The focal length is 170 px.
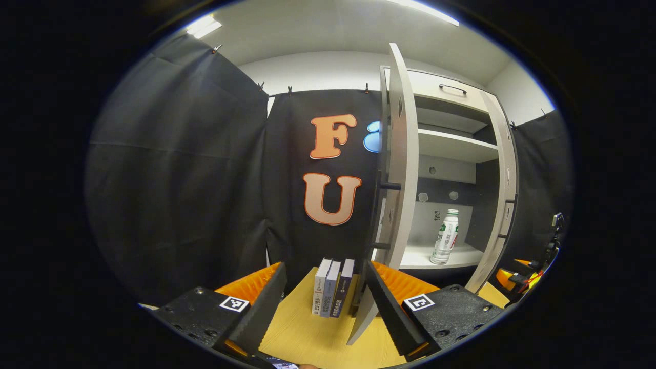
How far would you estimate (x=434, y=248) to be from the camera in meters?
0.42

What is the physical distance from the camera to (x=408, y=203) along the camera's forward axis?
0.19m

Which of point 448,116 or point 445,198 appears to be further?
point 445,198

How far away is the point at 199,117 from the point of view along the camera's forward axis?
0.48m

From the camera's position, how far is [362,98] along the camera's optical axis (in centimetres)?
90.0

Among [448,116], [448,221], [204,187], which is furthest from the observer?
[204,187]

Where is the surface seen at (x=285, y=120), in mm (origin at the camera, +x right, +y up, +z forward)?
(-283, 505, 1000)

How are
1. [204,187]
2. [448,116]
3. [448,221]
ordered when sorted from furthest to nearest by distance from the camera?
[204,187], [448,116], [448,221]

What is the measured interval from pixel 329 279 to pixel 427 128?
81.3cm

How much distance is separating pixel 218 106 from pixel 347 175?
805 mm

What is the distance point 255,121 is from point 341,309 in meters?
1.17

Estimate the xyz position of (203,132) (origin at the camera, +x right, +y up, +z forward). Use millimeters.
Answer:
(-543, 267, 530)

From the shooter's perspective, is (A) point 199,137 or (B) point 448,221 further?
(A) point 199,137

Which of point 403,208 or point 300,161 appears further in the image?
point 300,161

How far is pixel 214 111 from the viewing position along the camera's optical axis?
1.852ft

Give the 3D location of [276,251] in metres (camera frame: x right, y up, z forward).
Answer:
(-0.332, -0.490, 0.960)

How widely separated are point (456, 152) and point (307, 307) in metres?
0.95

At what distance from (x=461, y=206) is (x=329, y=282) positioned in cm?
68.7

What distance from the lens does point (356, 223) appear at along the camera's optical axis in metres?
0.87

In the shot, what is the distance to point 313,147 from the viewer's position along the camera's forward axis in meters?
0.95

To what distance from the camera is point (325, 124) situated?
0.94 m

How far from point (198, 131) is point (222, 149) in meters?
0.17

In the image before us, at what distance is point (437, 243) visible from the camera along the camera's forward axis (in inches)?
16.10
